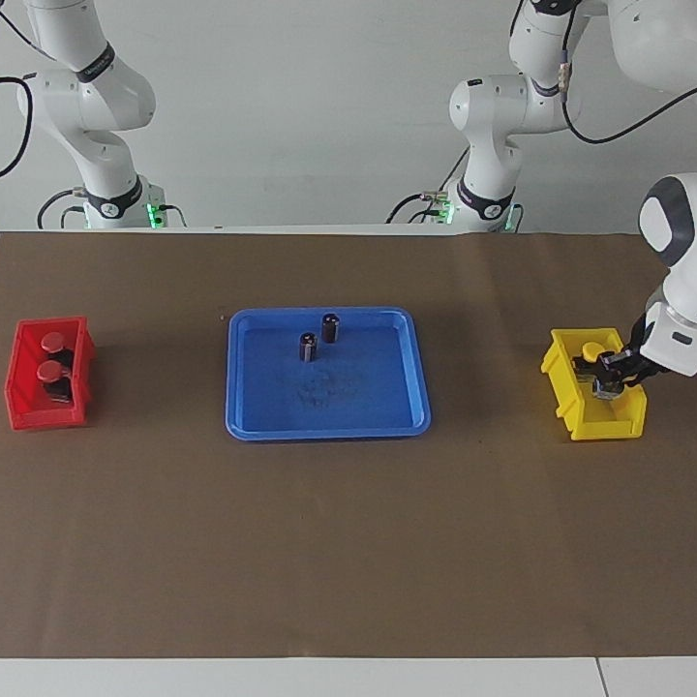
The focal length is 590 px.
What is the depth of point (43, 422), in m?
0.95
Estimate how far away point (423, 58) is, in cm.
160.5
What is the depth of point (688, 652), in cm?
79.6
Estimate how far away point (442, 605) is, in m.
0.82
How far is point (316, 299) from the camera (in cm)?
114.1
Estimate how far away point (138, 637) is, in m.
0.79
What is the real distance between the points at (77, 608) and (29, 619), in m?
0.07
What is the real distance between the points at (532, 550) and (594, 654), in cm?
14.6
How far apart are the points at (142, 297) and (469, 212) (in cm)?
74.4
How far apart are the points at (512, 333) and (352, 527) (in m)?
0.48
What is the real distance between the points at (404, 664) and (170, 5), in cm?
150.5
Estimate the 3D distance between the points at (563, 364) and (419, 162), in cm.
105.7
